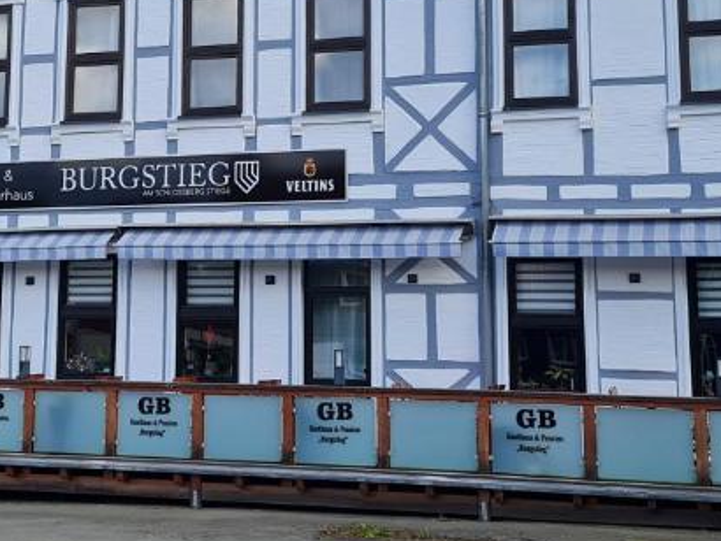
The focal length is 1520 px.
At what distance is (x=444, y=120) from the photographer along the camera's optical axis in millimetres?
17921

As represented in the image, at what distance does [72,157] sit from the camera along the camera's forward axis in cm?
1912

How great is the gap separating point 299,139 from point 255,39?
1.42m

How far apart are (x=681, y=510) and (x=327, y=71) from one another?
6736mm

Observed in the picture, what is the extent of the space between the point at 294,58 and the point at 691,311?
18.1 ft

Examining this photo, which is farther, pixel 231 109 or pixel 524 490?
pixel 231 109

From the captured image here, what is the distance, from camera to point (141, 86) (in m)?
19.0

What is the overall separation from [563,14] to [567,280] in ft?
10.2

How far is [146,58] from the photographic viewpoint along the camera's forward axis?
19.0m

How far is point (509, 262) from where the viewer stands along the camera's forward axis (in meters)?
17.9

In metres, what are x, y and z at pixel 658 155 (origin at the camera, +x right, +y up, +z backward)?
(3.35, 1.32, -17.44)

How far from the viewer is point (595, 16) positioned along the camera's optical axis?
17707 millimetres

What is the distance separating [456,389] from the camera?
651 inches

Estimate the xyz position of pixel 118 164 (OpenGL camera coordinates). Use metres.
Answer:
(-3.04, 1.33, -18.89)

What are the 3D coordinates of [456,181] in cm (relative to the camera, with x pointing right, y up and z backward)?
(111, 104, -1785)

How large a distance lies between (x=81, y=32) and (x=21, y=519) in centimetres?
686

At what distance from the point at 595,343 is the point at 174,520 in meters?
5.31

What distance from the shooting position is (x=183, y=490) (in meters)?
16.3

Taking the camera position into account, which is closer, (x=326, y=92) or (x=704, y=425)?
(x=704, y=425)

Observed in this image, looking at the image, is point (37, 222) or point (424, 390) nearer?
point (424, 390)

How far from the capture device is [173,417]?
53.6ft
